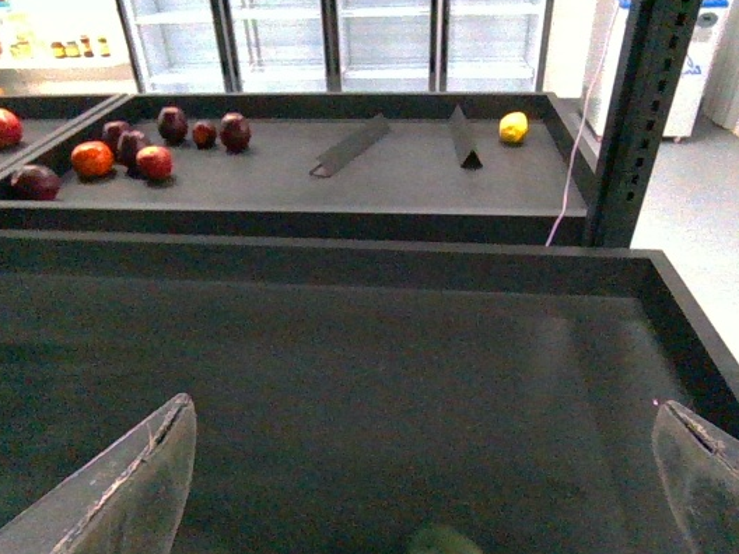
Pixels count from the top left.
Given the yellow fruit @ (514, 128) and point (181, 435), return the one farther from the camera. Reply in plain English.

The yellow fruit @ (514, 128), by depth.

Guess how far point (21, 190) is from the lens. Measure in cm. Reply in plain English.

Its depth is about 113.4cm.

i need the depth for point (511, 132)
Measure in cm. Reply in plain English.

Roughly 138.0cm from the viewpoint.

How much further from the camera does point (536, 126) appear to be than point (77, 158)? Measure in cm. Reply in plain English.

Point (536, 126) is farther by 25.7cm.

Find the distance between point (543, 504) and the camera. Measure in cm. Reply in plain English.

Point (543, 504) sits about 53.7cm away.

